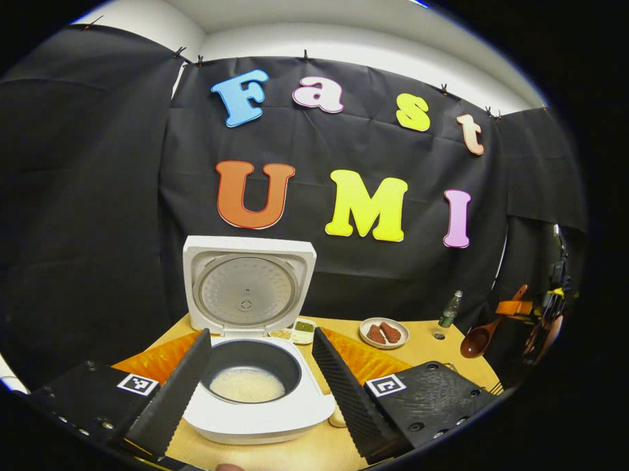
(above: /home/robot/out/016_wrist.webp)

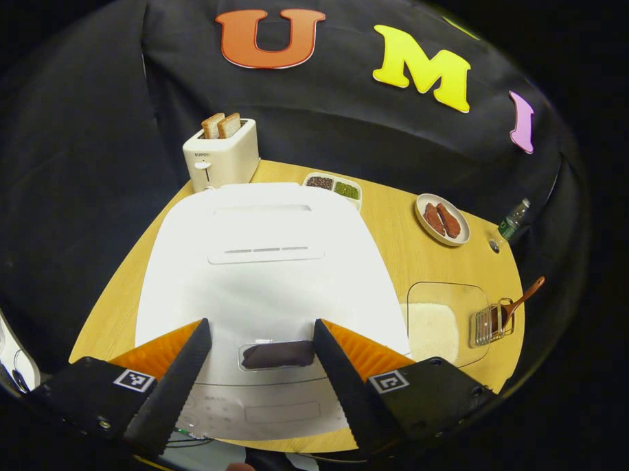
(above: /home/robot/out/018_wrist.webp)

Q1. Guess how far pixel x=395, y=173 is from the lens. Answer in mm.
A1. 670

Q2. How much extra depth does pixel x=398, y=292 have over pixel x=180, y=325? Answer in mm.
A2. 246

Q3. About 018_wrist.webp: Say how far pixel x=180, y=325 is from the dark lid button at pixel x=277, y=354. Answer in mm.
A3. 77

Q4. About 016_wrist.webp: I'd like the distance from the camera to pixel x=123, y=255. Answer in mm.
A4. 569

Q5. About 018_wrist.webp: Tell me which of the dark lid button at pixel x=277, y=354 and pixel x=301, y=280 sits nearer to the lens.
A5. dark lid button at pixel x=277, y=354

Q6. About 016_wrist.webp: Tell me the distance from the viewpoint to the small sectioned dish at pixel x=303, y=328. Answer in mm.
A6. 665

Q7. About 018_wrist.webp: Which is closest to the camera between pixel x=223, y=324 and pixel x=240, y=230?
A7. pixel x=223, y=324

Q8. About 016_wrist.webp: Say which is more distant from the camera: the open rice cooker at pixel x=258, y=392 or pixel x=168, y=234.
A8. pixel x=168, y=234

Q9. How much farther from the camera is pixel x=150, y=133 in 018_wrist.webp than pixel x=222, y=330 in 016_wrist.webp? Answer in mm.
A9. 104

